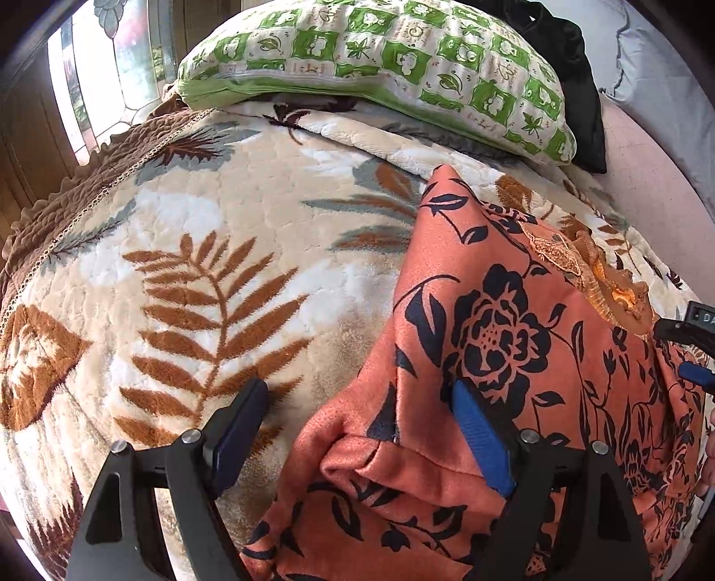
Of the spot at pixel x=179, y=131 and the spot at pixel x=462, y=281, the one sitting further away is the spot at pixel x=179, y=131.
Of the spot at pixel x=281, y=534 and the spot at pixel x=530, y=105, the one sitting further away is the spot at pixel x=530, y=105.
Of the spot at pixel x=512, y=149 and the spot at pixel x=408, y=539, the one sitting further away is the spot at pixel x=512, y=149.
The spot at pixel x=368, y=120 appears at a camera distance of 0.259 metres.
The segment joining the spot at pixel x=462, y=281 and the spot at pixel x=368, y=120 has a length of 0.249 metres.
